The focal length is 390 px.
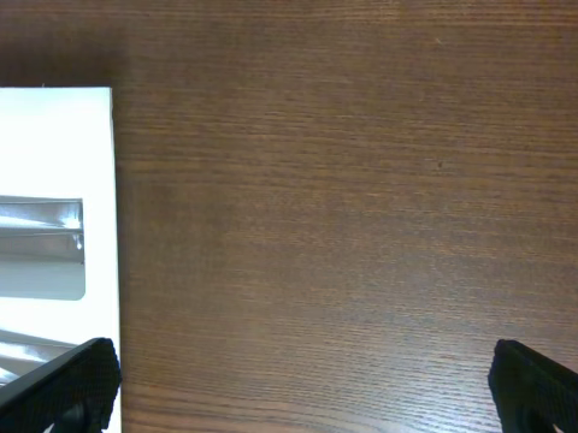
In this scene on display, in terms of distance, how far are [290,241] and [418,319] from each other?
0.096 metres

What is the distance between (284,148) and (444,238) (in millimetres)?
116

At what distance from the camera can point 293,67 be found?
0.246 m

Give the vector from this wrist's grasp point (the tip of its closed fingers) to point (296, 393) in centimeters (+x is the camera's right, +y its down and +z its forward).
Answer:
(0.3, 8.4, 16.5)

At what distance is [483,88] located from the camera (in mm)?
234

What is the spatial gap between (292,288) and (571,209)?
0.591 ft

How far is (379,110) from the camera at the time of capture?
0.793 feet

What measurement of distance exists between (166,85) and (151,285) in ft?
0.435

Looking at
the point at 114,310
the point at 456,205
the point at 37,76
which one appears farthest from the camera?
the point at 37,76

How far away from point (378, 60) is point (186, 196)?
0.150 meters

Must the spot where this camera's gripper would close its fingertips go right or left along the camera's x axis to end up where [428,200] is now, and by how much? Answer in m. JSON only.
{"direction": "right", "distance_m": 0.085}

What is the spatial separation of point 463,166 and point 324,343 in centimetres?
14.3

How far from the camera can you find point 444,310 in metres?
0.245

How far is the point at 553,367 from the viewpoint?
0.074 m

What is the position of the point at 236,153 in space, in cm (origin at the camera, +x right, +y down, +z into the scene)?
(-3.3, -4.1, 25.3)

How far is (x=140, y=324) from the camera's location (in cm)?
26.8

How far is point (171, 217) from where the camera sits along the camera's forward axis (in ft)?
0.855

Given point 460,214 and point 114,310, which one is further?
point 460,214

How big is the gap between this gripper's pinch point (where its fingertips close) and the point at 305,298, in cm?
16.1

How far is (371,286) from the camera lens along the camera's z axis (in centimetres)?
24.9

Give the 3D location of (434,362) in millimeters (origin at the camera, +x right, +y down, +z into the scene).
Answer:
(94, 94, 248)

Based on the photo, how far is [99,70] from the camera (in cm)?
25.9

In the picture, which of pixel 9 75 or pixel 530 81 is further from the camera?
pixel 9 75

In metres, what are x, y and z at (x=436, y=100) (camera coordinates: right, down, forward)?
(0.091, -0.072, 0.238)

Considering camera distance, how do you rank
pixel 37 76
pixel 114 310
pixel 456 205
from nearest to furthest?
1. pixel 114 310
2. pixel 456 205
3. pixel 37 76

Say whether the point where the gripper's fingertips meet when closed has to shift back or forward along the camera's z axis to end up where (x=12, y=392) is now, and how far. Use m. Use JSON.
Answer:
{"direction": "back", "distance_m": 0.027}

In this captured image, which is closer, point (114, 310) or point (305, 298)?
point (114, 310)
